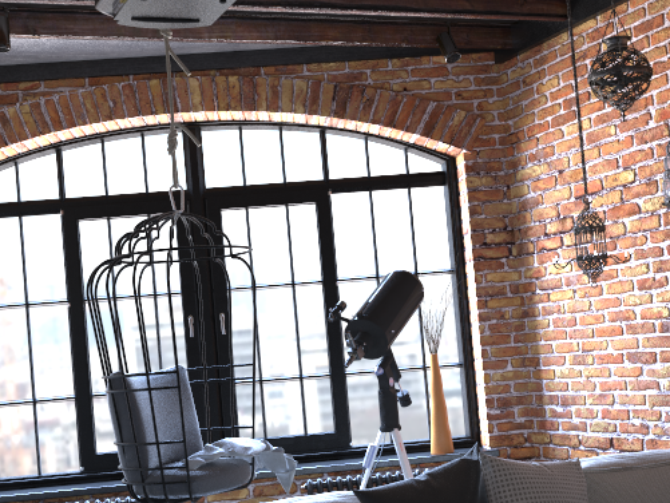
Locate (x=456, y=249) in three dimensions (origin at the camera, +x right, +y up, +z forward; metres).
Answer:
(0.67, 0.01, 6.57)

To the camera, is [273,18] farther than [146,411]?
Yes

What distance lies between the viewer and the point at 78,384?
6.36 metres

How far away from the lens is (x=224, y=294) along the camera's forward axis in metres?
6.47

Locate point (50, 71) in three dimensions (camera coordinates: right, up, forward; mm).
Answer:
(-1481, 932, 6203)

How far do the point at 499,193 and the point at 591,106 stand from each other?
0.86 metres

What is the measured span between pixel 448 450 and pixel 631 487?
7.65 feet

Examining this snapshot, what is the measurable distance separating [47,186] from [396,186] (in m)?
38.4

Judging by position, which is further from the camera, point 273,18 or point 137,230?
point 273,18

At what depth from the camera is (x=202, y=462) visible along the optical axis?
461 centimetres

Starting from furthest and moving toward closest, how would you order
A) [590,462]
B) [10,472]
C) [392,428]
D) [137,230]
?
[10,472]
[392,428]
[137,230]
[590,462]

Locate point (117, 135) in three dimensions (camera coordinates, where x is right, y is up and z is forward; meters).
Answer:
(-1.18, 0.63, 6.47)

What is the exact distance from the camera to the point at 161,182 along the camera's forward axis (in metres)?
44.1

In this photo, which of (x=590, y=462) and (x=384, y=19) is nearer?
(x=590, y=462)

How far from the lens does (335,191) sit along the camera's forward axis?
21.7 ft

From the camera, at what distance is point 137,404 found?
4.65 m

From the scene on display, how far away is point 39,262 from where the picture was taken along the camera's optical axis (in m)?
43.1

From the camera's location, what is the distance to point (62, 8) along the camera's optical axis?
5280 mm

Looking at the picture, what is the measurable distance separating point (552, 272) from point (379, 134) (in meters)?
1.26

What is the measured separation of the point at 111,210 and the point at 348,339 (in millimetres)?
1864

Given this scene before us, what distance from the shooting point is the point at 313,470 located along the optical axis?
6.12 m

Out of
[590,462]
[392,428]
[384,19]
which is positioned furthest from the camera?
[384,19]

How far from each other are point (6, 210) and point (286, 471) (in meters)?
2.41
